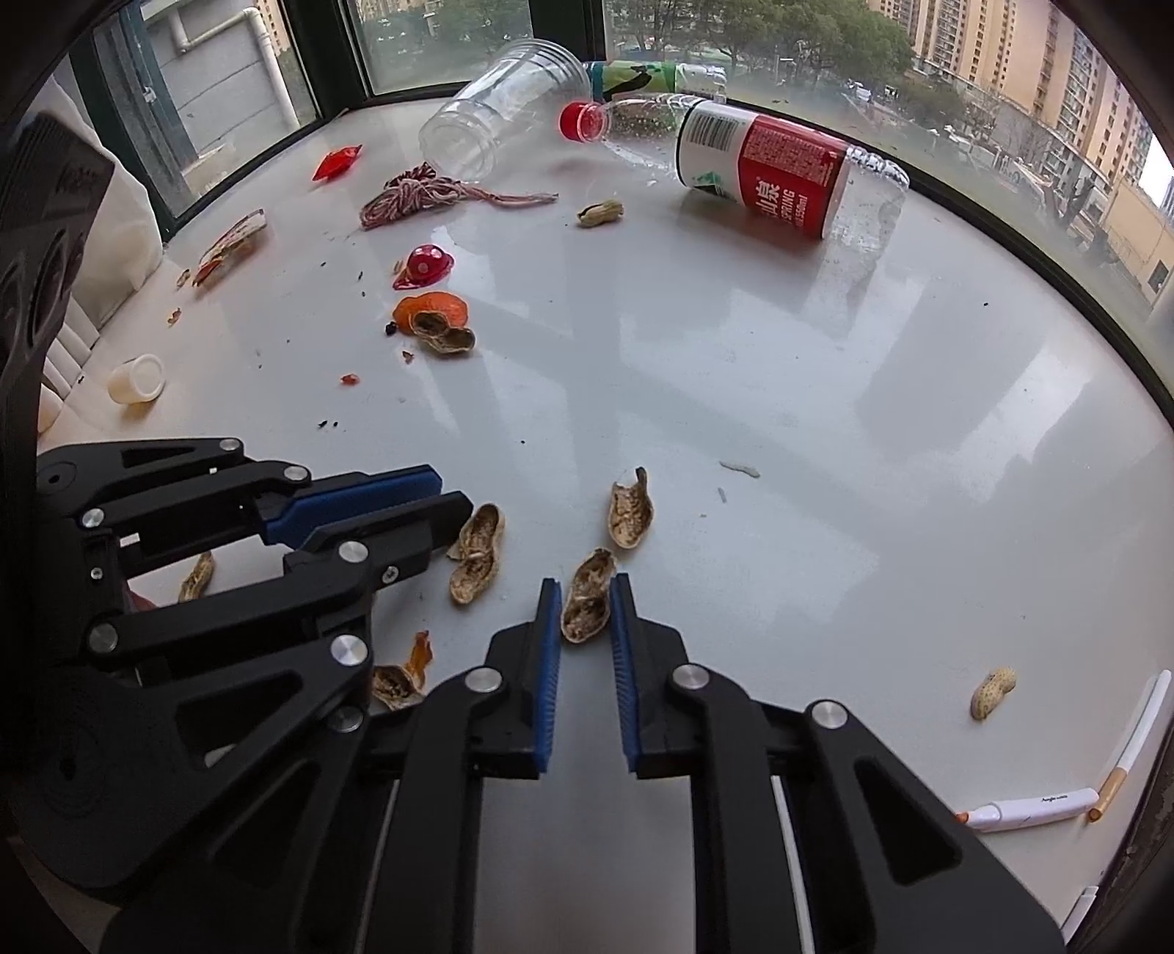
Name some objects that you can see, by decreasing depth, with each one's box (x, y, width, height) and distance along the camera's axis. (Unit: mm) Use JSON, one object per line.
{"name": "red candy wrapper", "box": [313, 145, 49, 36], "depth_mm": 312}
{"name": "pink string bundle", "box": [360, 162, 198, 68], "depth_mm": 232}
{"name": "orange peel", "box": [392, 291, 77, 43], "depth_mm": 184}
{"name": "plastic bottle", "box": [559, 94, 350, 158], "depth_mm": 162}

